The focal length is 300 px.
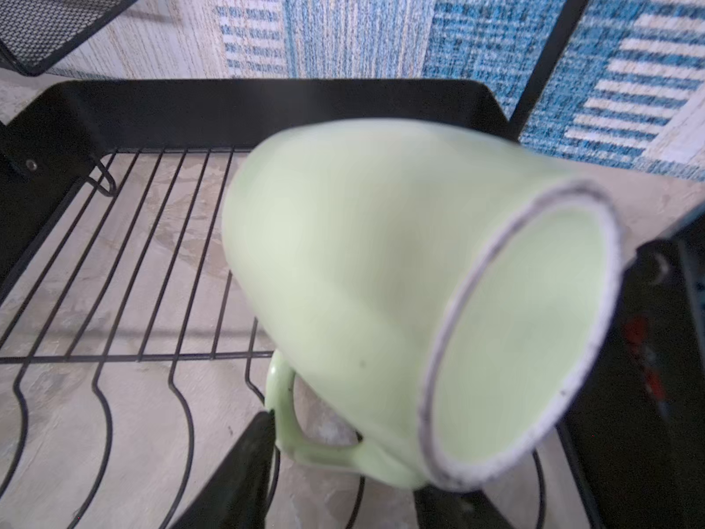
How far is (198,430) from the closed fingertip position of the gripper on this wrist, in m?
0.089

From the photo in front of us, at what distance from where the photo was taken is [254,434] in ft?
0.263

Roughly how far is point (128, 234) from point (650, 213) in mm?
383

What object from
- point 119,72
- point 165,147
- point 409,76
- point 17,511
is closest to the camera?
point 17,511

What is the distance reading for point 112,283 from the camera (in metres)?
0.178

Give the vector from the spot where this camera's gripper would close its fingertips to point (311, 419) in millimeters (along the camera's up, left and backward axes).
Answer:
(-21, 17, -50)

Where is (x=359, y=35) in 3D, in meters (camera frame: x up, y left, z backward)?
(0.189, -0.005, -0.262)

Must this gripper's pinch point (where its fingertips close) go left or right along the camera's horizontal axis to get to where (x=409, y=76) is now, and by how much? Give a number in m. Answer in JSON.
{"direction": "right", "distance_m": 0.056}

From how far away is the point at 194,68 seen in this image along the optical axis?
1.017 feet

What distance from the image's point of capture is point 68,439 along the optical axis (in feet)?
0.453

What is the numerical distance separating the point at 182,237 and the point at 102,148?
0.316 feet

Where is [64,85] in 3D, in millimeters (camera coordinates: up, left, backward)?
(109, 189, -185)

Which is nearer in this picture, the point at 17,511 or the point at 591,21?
the point at 17,511

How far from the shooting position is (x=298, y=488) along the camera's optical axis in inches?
5.19

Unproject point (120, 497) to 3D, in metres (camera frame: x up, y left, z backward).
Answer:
(-0.097, 0.103, -0.128)

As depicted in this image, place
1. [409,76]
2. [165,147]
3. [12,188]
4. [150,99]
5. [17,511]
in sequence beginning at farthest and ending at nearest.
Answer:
[409,76], [165,147], [150,99], [12,188], [17,511]

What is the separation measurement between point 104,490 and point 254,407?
0.070 meters

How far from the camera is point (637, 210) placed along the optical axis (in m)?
0.239

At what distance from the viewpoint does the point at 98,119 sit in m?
0.203

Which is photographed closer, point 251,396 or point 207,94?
point 251,396

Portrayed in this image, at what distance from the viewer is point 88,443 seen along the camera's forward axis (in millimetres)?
138

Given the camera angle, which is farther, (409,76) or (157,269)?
(409,76)

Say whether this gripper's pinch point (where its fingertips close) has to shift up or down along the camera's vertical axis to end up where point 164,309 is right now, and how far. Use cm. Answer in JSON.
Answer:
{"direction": "up", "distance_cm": 2.5}

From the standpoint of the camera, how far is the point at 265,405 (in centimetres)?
9.4

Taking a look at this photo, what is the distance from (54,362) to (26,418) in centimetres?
2.6

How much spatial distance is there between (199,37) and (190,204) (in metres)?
0.187
